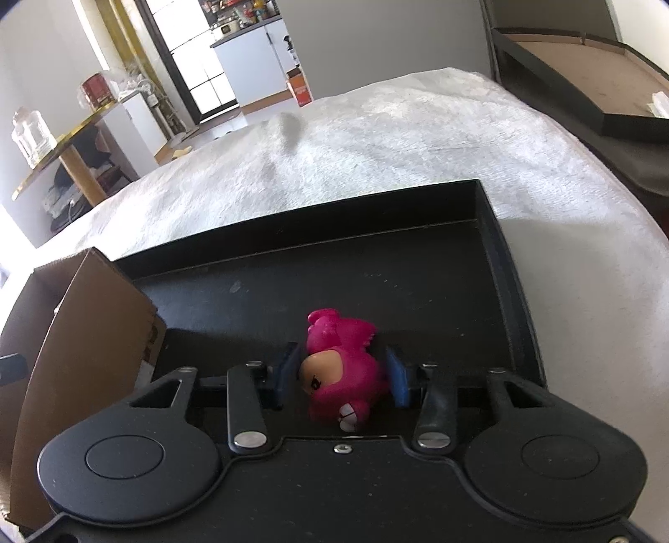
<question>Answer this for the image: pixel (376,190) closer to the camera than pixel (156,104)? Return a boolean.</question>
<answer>true</answer>
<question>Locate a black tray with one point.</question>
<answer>(485,234)</answer>
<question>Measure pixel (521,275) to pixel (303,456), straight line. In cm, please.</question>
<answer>16.8 cm</answer>
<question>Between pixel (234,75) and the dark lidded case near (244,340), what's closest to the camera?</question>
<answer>dark lidded case not found</answer>
